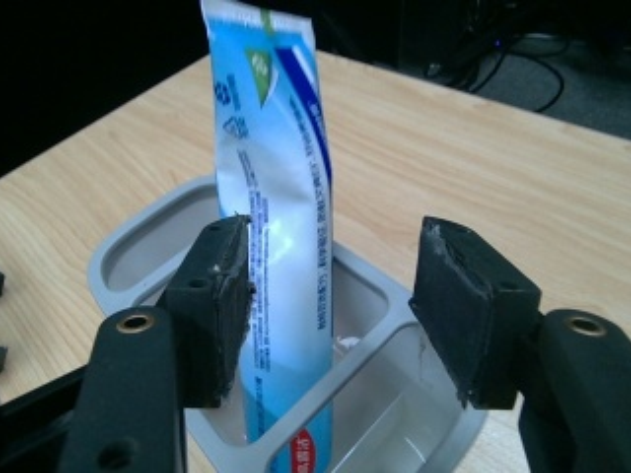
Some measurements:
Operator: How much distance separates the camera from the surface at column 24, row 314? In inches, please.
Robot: Roughly 11.9 inches.
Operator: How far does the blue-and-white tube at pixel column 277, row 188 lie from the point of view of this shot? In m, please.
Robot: Approximately 0.135 meters.
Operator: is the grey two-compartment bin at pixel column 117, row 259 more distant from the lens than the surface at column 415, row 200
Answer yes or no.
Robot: no
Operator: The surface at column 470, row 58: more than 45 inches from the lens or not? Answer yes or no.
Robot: yes
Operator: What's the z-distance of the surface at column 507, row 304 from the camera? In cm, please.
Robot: It's about 7.4 centimeters away.
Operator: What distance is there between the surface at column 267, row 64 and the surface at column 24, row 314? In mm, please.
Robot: I get 288 millimeters.
